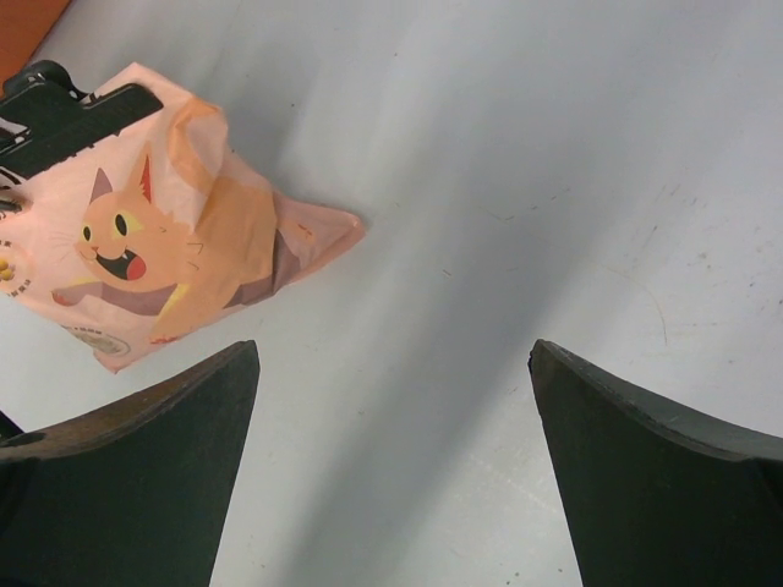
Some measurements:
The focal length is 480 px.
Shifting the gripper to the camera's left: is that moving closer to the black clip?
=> yes
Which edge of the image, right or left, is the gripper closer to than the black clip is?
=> right
